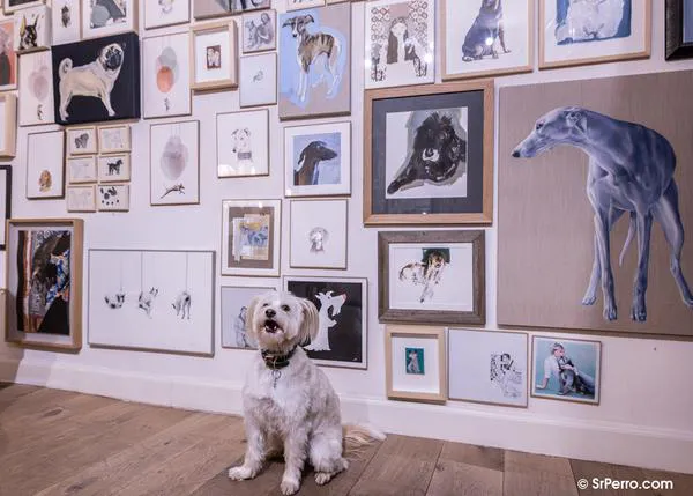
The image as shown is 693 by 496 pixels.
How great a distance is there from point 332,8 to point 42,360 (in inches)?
104

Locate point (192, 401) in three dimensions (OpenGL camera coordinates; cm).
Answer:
(-82, -82, -230)

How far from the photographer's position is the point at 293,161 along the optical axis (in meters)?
2.14

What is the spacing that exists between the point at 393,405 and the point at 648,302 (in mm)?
1139

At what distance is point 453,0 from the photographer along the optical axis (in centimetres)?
191

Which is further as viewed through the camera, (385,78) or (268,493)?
(385,78)

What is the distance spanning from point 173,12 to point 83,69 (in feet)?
2.17

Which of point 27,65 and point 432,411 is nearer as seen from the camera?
point 432,411

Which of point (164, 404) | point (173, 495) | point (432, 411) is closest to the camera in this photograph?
point (173, 495)

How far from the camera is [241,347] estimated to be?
2.22m

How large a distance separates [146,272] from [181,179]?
21.9 inches

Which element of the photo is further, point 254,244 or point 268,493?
point 254,244

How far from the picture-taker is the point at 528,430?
1.83m

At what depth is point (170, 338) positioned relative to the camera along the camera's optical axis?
2.35 m

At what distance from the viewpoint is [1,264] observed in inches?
109

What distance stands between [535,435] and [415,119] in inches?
57.4

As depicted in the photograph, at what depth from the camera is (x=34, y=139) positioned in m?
2.67

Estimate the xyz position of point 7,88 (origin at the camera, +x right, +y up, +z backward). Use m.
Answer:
(-2.16, 1.02, -2.76)

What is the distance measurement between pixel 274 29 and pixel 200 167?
2.62ft

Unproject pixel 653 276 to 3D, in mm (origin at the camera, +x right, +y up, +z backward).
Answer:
(1203, -113, -1697)

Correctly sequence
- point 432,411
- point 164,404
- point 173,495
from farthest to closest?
point 164,404, point 432,411, point 173,495

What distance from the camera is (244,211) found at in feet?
7.27

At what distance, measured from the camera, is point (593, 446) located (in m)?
1.75
